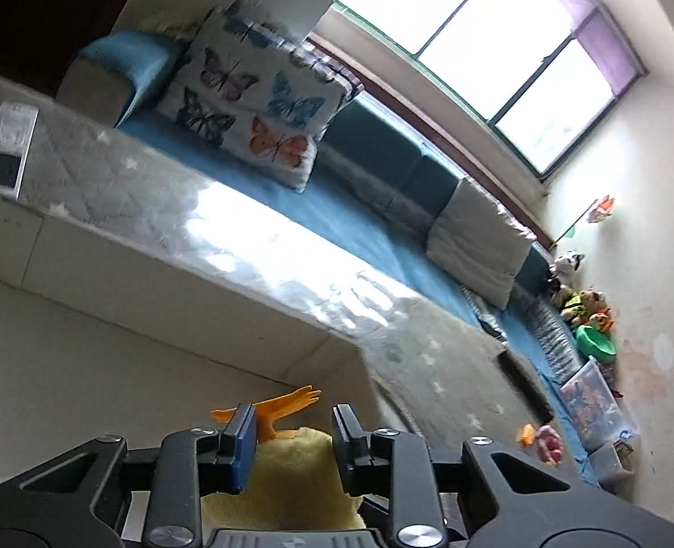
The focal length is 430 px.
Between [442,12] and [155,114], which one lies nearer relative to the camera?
[155,114]

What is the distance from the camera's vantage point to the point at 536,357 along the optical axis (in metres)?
1.997

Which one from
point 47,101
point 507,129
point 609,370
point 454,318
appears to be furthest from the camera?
point 507,129

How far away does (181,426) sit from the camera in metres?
0.246

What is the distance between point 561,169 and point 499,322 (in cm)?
159.9

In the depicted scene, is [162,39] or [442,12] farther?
[442,12]

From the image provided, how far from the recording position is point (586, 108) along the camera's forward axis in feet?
8.614

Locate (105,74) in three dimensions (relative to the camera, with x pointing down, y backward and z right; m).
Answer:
(-0.532, -0.899, -0.576)

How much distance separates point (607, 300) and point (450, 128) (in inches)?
55.03

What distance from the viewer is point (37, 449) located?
0.560 feet

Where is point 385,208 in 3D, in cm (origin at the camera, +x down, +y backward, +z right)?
(-30.5, -196.4, 22.6)

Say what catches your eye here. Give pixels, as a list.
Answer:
- orange feet (286, 404)

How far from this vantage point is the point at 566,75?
247.5 cm

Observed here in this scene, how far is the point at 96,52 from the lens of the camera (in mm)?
878

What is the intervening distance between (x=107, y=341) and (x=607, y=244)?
9.075 ft

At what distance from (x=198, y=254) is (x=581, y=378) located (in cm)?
207.0

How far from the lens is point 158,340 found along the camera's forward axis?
0.913 feet

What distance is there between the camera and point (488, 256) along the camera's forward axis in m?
2.068
